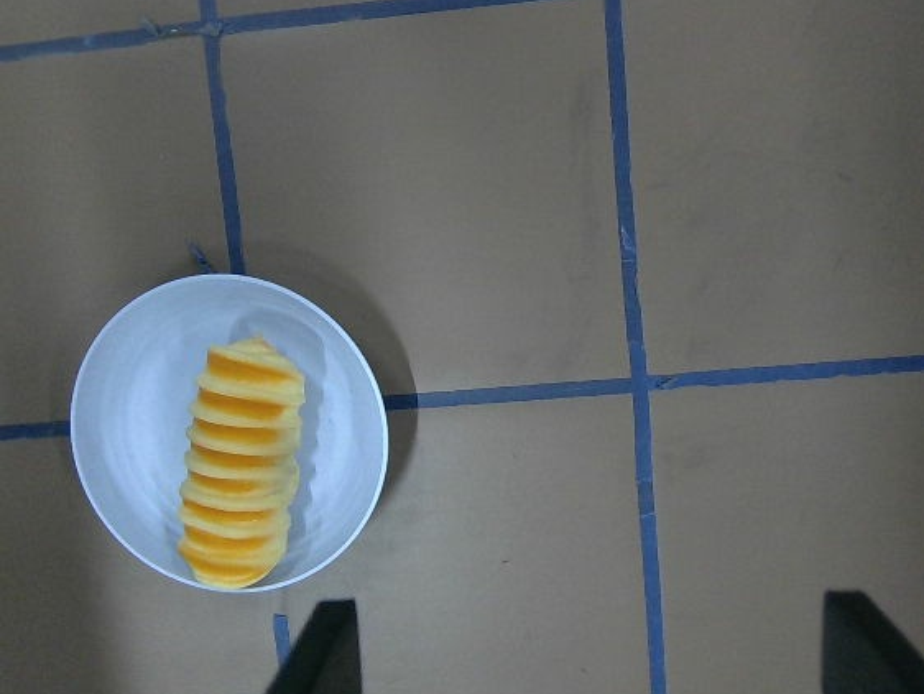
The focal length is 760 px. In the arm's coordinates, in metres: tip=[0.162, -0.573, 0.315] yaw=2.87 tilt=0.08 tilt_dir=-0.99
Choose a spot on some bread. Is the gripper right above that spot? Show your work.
Bread: pixel (240, 459)
Spot straight below the gripper: (582, 399)
Error right in the image ≈ -0.201 m
Error up in the image ≈ -0.028 m
Image right, in the arm's axes = (cos(yaw), sin(yaw)) = (cos(2.87), sin(2.87)) = (-0.963, 0.268)
Image up, in the arm's axes = (-sin(yaw), cos(yaw)) = (-0.268, -0.963)
Move = error right * image right + error up * image up = -0.201 * (-0.963, 0.268) + (-0.028) * (-0.268, -0.963) = (0.201, -0.027) m
New position = tip + move = (0.162, -0.573) + (0.201, -0.027) = (0.363, -0.600) m
Distance to move = sqrt(0.201^2 + (-0.027)^2) = 0.203 m
Lined up (within 0.02 m)? 0.203 >= 0.02, so no
